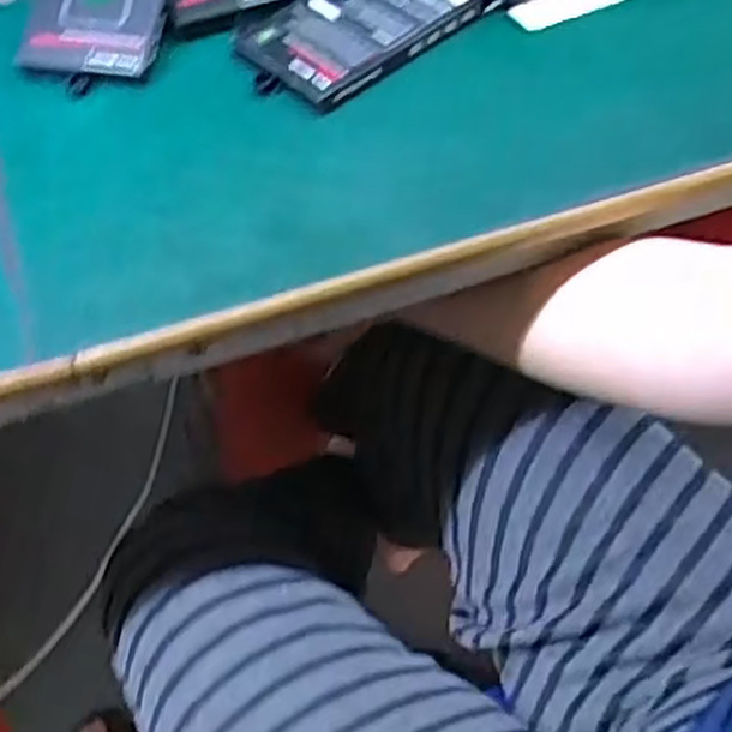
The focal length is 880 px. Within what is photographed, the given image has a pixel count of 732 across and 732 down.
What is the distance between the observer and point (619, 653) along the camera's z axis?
0.49m

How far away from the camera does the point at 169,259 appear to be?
0.41 m

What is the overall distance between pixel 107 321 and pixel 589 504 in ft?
0.95

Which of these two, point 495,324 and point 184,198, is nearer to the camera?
point 184,198

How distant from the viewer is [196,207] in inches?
16.97

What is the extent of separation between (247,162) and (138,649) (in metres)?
0.30

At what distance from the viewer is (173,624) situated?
51.7 cm

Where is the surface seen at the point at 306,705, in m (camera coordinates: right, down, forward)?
(-0.033, 0.180, 0.483)

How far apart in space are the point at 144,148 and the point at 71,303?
10.7cm

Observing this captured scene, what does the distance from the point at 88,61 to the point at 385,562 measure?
64.9 centimetres

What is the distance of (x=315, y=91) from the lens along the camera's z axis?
46.3 centimetres

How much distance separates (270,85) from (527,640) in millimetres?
350

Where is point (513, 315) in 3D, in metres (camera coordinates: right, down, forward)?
(0.083, -0.030, 0.505)

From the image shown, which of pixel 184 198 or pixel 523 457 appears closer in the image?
pixel 184 198

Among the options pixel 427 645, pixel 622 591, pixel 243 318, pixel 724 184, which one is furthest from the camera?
pixel 427 645

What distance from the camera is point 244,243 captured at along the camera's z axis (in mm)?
413

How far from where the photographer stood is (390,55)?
477 millimetres

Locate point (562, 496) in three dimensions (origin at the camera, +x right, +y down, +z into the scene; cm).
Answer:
(11.2, 7.4, 52.7)

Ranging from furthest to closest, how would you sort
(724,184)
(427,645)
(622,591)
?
(427,645), (622,591), (724,184)

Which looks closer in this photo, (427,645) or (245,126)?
(245,126)

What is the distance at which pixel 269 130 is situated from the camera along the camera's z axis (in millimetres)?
463

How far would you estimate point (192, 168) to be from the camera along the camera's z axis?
0.45m
